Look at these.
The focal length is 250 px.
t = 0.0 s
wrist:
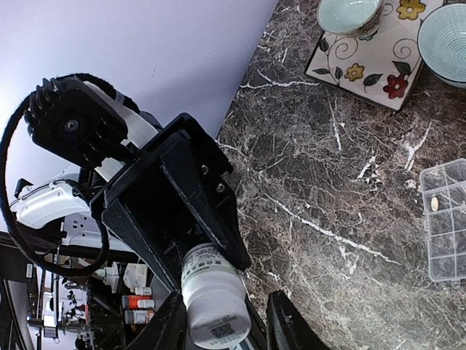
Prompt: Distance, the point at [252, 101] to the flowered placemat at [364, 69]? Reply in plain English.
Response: Straight line: 0.289 meters.

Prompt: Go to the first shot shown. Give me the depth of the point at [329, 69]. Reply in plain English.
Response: I'd say 0.371 meters.

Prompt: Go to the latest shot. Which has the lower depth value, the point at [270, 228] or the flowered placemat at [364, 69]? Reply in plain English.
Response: The flowered placemat at [364, 69] is closer to the camera.

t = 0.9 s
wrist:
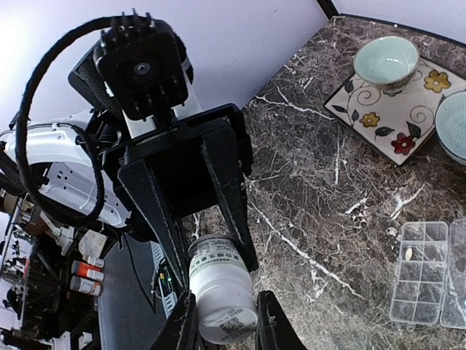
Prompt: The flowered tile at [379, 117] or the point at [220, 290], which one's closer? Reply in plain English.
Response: Pretty sure it's the point at [220, 290].

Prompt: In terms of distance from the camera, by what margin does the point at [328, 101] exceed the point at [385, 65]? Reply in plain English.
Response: 0.092 meters, approximately.

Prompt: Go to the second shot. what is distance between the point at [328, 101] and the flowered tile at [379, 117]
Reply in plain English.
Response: Estimated: 0.110 meters.

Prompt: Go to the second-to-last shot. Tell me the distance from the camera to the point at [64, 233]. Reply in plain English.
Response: Maybe 0.387 meters.

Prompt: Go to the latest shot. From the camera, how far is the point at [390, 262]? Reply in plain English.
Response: It's 0.267 meters away.

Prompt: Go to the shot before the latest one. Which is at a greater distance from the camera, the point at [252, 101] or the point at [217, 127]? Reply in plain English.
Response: It would be the point at [217, 127].

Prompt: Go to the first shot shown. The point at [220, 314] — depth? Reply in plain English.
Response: That's 0.087 meters.

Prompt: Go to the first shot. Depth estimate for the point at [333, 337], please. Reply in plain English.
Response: It's about 0.281 meters away.

